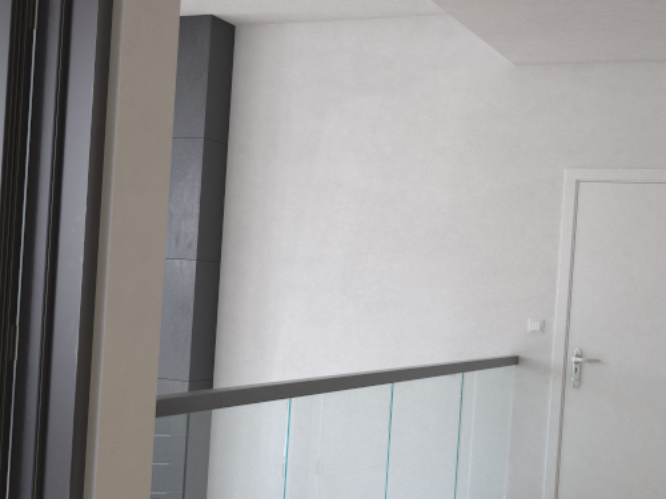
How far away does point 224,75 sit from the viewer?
7.29 m

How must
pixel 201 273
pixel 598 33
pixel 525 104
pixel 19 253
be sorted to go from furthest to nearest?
pixel 201 273
pixel 525 104
pixel 598 33
pixel 19 253

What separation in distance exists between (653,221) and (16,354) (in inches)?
176

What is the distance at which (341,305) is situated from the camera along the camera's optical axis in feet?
23.1

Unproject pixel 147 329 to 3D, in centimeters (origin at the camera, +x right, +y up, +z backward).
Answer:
(-45, -19, -280)

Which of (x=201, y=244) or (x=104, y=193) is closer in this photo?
(x=104, y=193)

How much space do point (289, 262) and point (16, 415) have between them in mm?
4579

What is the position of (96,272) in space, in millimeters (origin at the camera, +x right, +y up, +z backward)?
(-536, -51, -2645)

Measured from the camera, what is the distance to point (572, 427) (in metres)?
6.51

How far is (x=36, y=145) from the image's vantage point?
2.65 meters

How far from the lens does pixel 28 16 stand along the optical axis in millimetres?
2642

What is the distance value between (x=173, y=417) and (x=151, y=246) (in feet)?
1.84

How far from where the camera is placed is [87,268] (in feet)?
8.56

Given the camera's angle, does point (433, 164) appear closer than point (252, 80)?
Yes

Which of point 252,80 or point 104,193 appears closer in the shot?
point 104,193

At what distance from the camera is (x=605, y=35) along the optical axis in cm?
589

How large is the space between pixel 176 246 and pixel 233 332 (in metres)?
0.65

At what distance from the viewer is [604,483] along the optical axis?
6.43 meters

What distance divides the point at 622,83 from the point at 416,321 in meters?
1.70

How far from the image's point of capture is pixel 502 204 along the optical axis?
6712mm

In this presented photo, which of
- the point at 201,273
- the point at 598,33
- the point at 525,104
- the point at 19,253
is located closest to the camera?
the point at 19,253

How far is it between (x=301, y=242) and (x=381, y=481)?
2655mm

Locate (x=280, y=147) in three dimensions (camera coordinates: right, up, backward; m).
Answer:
(-0.32, 0.62, -7.24)
